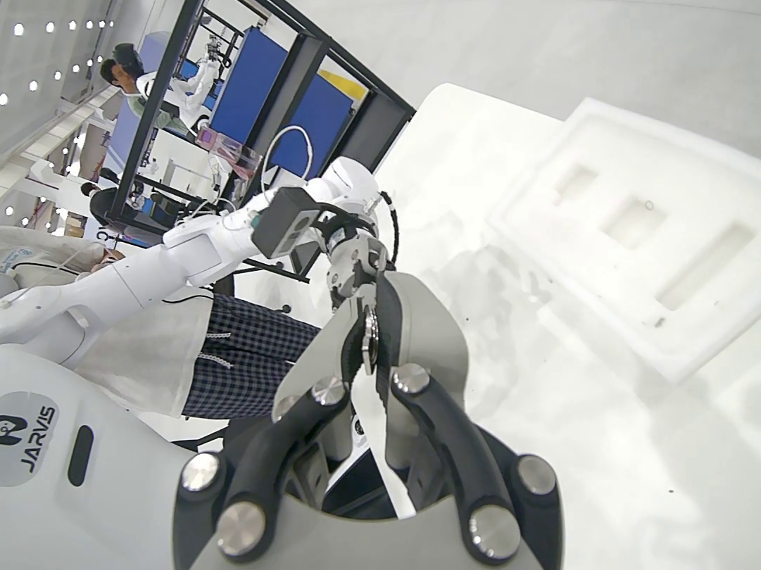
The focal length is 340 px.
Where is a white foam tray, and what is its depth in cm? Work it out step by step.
Location: (673, 232)
Endpoints: (592, 309), (731, 148)
Apparent span = √((731 − 592)² + (309 − 148)²) = 213 px
Physical span ≈ 20.4 cm
Distance = focal length × physical span / apparent span = 340 × 20.4 / 213 = 32.6 cm
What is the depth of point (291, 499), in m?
0.063
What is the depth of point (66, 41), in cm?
454.2
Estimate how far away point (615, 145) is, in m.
0.390
